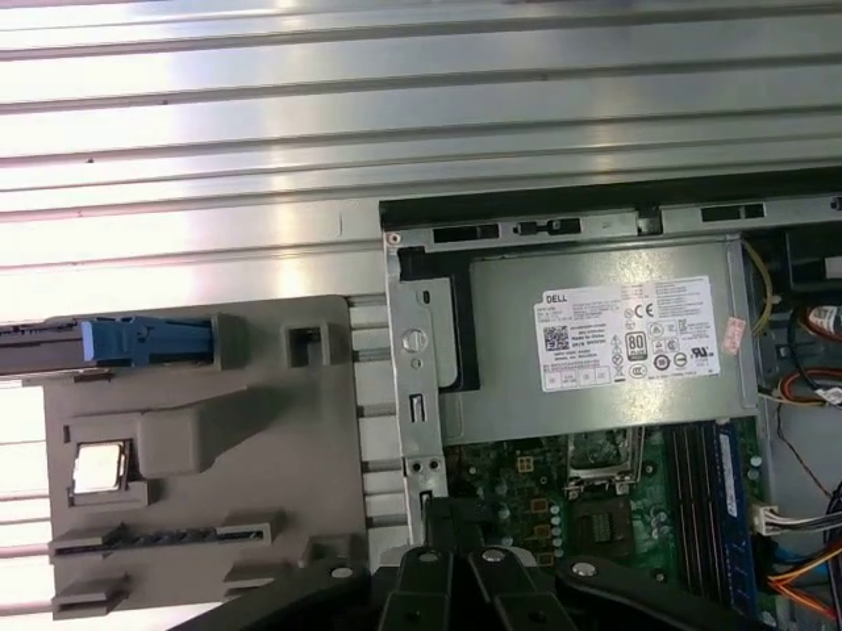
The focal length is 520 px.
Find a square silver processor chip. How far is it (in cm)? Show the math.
Location: (100, 460)
Opposite edges: (74, 467), (124, 467)
Size in the image = 124 - 74 = 50 px
Actual size ~ 3.4 cm
Distance from the camera = focal length * actual size / size in the image = 520 * 3.4 / 50 = 35.4 cm
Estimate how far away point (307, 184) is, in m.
0.383
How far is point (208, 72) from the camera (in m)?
0.385
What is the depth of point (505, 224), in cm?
21.3
